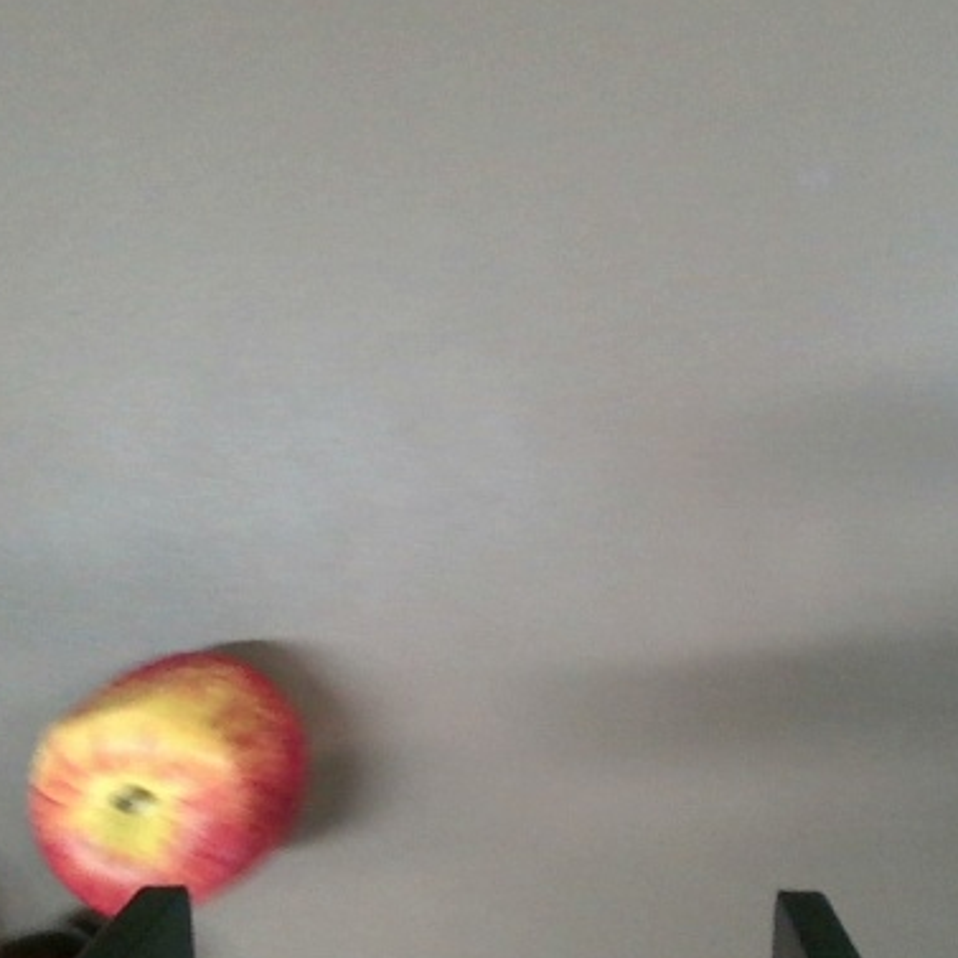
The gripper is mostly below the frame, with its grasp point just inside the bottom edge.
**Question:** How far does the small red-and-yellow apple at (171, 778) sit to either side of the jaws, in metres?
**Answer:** left by 0.089

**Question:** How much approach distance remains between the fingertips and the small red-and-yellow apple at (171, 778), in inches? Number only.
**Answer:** 3.8

